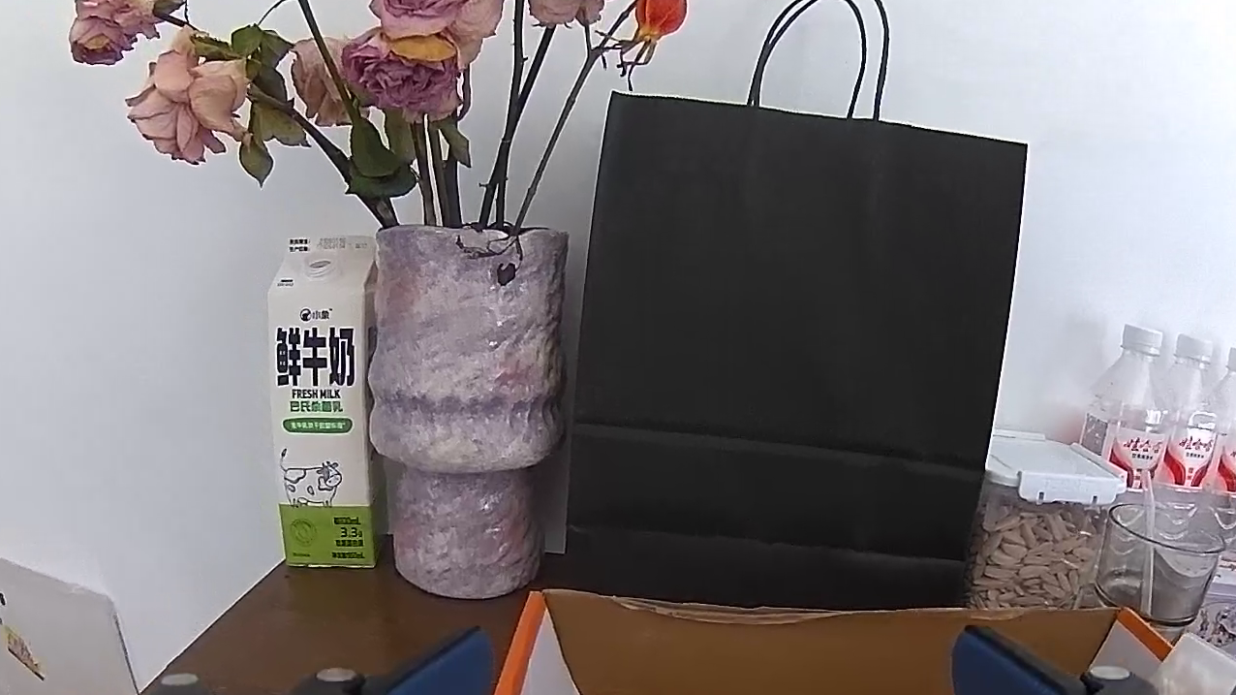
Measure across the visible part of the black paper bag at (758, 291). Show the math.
Physical span ≈ 24.8 cm
Edges: (587, 274), (1007, 318)
Span in the image = √((1007 − 587)² + (318 − 274)²) = 422 px
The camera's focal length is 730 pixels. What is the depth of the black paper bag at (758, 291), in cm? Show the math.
Depth = focal length × physical span / span in the image = 730 × 24.8 / 422 = 42.9 cm
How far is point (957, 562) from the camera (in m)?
0.45
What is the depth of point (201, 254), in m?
0.49
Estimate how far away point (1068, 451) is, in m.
0.51
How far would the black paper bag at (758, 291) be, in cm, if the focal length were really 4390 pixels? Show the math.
Depth = focal length × physical span / span in the image = 4390 × 24.8 / 422 = 258.0 cm
